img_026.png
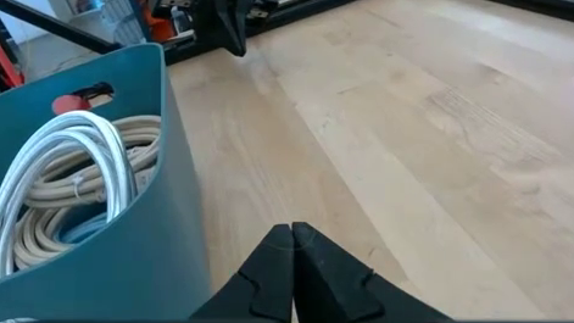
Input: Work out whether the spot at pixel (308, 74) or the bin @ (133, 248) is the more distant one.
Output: The spot at pixel (308, 74), it's more distant.
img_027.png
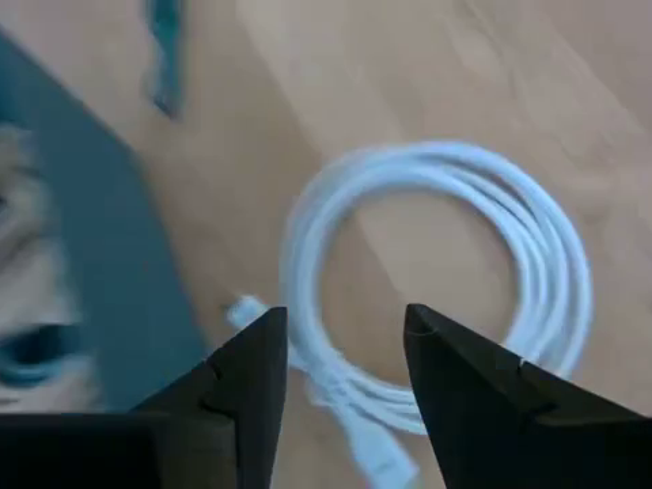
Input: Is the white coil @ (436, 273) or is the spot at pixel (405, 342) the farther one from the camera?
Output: I'd go with the white coil @ (436, 273).
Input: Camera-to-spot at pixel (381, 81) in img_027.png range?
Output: 253 millimetres or so.
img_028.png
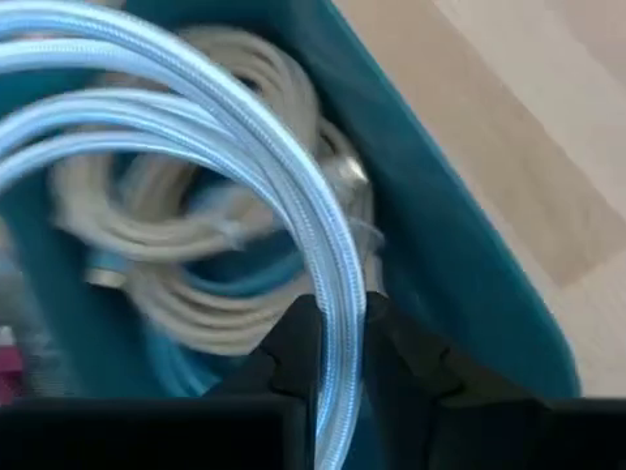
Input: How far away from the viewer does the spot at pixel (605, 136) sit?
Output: The spot at pixel (605, 136) sits about 239 millimetres away.
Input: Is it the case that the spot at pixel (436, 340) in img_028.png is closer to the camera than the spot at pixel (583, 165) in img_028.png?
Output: Yes.
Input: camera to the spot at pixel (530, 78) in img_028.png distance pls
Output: I'd say 248 millimetres.
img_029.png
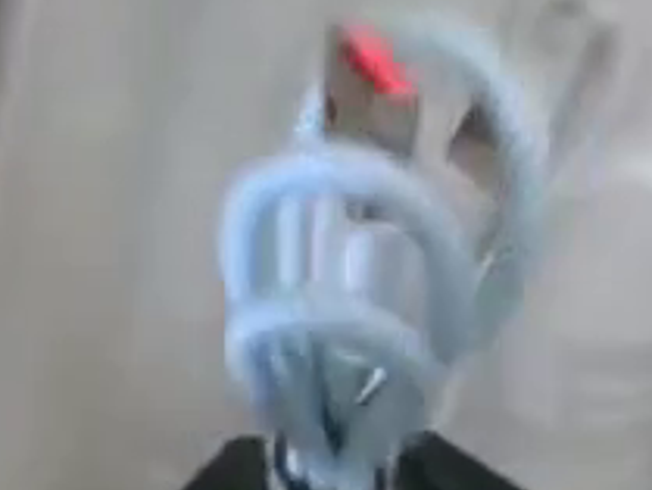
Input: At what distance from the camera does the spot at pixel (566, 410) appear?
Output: I'd estimate 213 millimetres.
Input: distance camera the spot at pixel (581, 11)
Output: Around 212 millimetres.
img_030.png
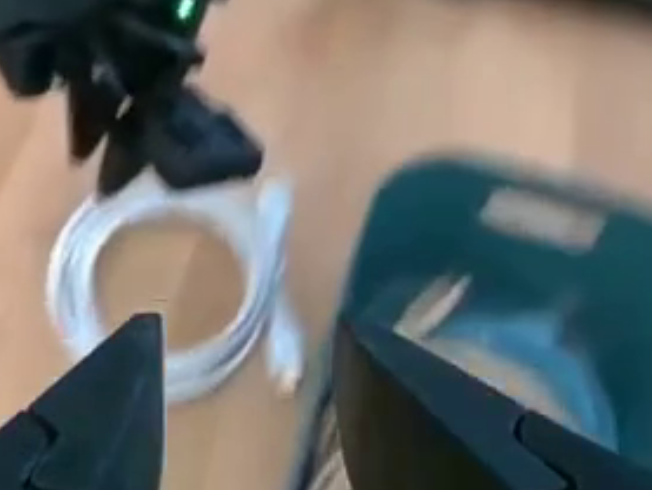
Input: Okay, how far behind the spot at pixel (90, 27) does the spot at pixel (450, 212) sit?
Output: Depth difference is 155 millimetres.
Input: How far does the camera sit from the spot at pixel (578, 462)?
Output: 71 millimetres from the camera.
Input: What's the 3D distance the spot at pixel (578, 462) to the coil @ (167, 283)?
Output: roughly 436 millimetres
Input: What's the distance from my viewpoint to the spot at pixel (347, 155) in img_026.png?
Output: The camera is 339 millimetres from the spot at pixel (347, 155) in img_026.png.
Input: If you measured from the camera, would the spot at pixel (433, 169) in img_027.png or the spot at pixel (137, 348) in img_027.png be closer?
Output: The nearer one is the spot at pixel (137, 348) in img_027.png.
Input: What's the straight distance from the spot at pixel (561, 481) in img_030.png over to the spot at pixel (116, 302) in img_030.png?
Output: Somewhere around 437 millimetres.
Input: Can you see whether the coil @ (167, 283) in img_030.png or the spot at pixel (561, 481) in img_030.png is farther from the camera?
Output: The coil @ (167, 283) in img_030.png is further away.
